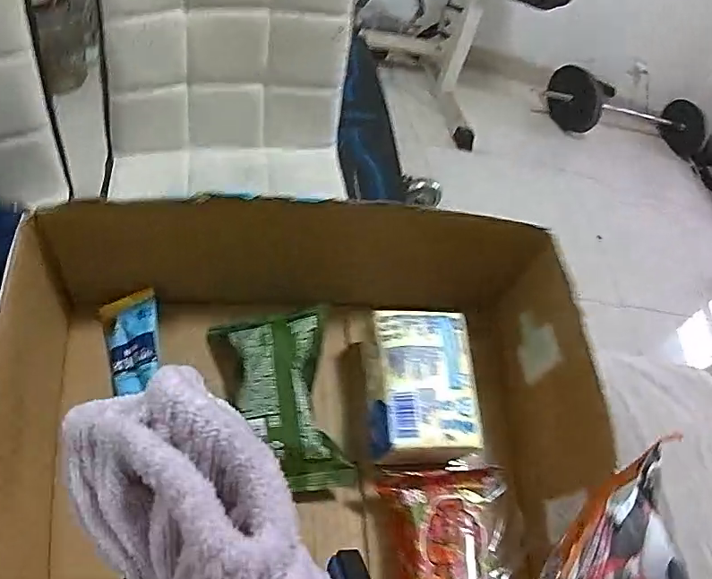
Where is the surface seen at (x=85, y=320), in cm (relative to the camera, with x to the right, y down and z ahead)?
(-19.1, 1.6, 35.7)

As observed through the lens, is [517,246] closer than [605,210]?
Yes

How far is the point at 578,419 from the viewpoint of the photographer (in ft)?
1.08

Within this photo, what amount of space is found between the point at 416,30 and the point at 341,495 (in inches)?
79.51

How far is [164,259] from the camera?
338 millimetres

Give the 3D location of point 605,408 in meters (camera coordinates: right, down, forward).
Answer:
(0.156, 0.063, 0.308)

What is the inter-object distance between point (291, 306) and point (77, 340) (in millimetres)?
157

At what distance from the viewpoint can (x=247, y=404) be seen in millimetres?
327

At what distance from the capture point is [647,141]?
7.862 feet

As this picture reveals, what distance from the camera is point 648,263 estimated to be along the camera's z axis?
5.926 feet

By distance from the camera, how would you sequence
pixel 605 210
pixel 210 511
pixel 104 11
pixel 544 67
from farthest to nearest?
pixel 544 67 → pixel 605 210 → pixel 104 11 → pixel 210 511

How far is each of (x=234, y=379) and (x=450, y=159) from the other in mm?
1563

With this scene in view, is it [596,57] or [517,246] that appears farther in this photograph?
[596,57]

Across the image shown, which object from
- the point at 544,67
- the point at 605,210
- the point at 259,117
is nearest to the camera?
the point at 259,117

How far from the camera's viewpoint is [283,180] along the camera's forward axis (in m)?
0.95

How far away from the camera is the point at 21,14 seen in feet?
1.95

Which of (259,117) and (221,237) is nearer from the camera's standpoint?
(221,237)

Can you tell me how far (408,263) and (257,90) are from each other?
635mm

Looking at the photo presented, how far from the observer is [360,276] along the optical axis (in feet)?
1.28

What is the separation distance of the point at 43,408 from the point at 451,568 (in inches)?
10.71

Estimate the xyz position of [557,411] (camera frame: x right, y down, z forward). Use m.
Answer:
(0.140, 0.075, 0.352)

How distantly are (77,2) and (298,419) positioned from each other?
1.85 meters

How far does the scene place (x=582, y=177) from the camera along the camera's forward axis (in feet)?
6.49
